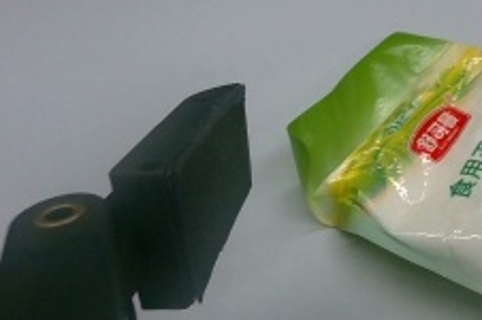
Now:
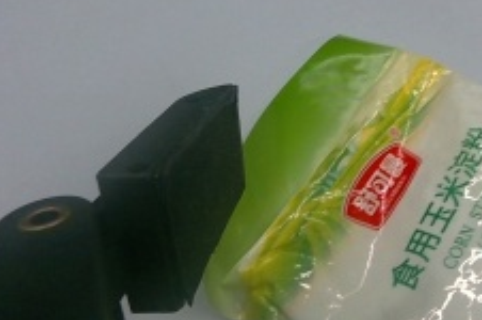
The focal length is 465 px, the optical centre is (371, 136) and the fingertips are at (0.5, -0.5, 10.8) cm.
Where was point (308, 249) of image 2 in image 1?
[382, 170]
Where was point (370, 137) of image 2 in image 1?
[429, 98]
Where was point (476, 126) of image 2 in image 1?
out of view
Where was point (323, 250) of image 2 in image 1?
[394, 171]
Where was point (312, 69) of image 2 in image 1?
[379, 53]
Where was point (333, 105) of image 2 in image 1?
[398, 77]
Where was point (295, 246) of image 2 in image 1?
[372, 167]
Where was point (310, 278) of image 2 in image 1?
[384, 188]
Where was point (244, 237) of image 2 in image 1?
[331, 160]
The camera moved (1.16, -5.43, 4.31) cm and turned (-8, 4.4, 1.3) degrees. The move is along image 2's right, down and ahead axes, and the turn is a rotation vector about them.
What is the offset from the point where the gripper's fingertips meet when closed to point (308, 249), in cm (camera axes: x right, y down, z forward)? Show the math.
In image 1: (382, 170)
Lens distortion: small
Without the rotation = (382, 170) rotated by (8, -4.4, -1.3) degrees = (346, 105)
Disparity in y = 105 − 249 = -144 px
Pixels from centre = 105 − 136 = -31 px
Depth = (focal length × move down − pixels from centre × move ahead) / disparity = (465 × (-5.43) − (-31) × 4.31) / (-144) = (-2524.95 − (-133.61)) / (-144) = -2391.34 / (-144) = 16.6 cm
Right of the camera = (x − centre x) × depth / focal length = (308 − 371) × 16.6 / 465 = -2.2 cm
Down from the camera = (y − centre y) × depth / focal length = (249 − 136) × 16.6 / 465 = 4.0 cm
Offset = (right, down, depth) − fingertips = (-2.2, 4.0, 16.6) − (0.5, -0.5, 10.8) = (-2.7, 4.5, 5.8) cm
Is that point where the fingertips would close? no
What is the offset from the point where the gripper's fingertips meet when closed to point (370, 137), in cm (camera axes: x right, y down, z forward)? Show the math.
In image 1: (429, 98)
Lens distortion: small
Without the rotation = (429, 98) rotated by (8, -4.4, -1.3) degrees = (392, 31)
Disparity in y = 31 − 137 = -106 px
Pixels from centre = 31 − 136 = -105 px
Depth = (focal length × move down − pixels from centre × move ahead) / disparity = (465 × (-5.43) − (-105) × 4.31) / (-106) = (-2524.95 − (-452.55)) / (-106) = -2072.4 / (-106) = 19.6 cm
Right of the camera = (x − centre x) × depth / focal length = (370 − 371) × 19.6 / 465 = 0.0 cm
Down from the camera = (y − centre y) × depth / focal length = (137 − 136) × 19.6 / 465 = 0.0 cm
Offset = (right, down, depth) − fingertips = (0.0, 0.0, 19.6) − (0.5, -0.5, 10.8) = (-0.5, 0.5, 8.8) cm
Is that point where the fingertips would close? no
